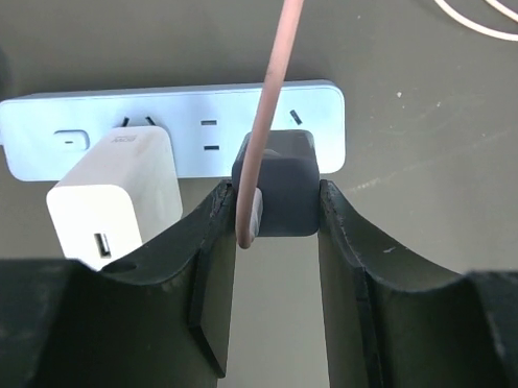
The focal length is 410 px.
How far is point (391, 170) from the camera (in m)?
0.224
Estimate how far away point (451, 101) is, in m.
0.211
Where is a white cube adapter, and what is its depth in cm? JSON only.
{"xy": [119, 197], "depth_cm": 14.4}
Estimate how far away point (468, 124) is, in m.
0.214
